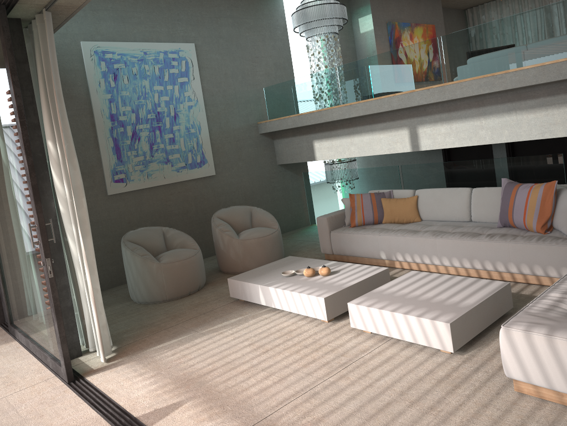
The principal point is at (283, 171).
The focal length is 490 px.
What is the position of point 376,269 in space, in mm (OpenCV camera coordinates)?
(892, 935, 4677)

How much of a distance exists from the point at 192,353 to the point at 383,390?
66.5 inches

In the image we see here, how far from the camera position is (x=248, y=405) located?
3.06 m

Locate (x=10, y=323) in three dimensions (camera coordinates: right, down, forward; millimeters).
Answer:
(-2909, 1610, 5219)

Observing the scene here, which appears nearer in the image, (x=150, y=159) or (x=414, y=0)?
(x=150, y=159)

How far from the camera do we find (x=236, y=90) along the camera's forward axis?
8.05m

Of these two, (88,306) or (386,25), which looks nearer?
(88,306)

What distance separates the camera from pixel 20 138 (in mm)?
3702

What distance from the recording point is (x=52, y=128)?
13.6ft

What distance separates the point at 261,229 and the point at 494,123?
3119mm

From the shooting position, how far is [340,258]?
6079 millimetres

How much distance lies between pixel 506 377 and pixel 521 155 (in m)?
4.97

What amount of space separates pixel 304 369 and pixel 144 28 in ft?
17.8

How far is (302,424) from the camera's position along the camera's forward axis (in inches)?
109

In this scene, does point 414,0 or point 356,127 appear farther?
point 414,0

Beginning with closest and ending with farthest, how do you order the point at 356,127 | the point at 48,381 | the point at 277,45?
the point at 48,381, the point at 356,127, the point at 277,45

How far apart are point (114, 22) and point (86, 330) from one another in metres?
4.24

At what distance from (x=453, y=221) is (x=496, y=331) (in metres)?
2.17

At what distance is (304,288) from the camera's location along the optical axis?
443cm

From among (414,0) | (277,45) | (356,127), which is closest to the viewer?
(356,127)

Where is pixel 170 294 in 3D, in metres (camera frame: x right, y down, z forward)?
(-1.27, 1.38, 5.52)

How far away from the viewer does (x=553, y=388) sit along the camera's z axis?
8.36ft

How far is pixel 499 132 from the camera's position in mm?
5533
